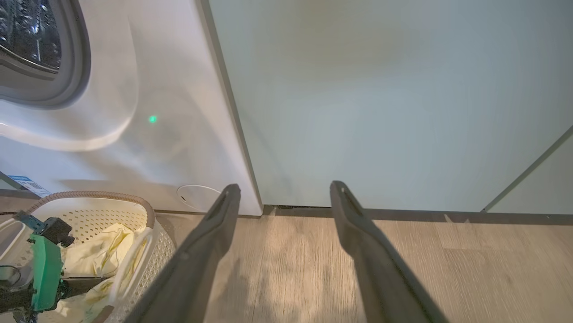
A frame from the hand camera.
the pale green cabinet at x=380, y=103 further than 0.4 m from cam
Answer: no
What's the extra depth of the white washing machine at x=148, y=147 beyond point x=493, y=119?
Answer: 0.086 m
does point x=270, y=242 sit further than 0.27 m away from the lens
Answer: yes
